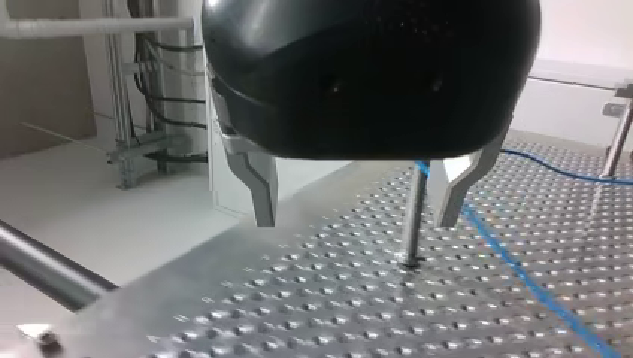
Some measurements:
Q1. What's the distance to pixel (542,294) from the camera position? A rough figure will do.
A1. Estimated at 12in.

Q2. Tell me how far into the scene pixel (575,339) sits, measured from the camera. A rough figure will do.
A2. About 10in.

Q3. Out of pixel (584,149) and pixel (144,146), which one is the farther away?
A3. Pixel (144,146) is the more distant one.

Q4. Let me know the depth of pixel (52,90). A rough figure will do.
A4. It's 89in away.

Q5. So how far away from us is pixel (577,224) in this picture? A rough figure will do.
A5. 16in or so.

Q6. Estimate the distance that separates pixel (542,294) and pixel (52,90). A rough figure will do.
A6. I get 100in.

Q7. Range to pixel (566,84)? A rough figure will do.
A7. Pixel (566,84) sits about 34in away.

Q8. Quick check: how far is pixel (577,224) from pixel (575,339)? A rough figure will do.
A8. I get 7in.

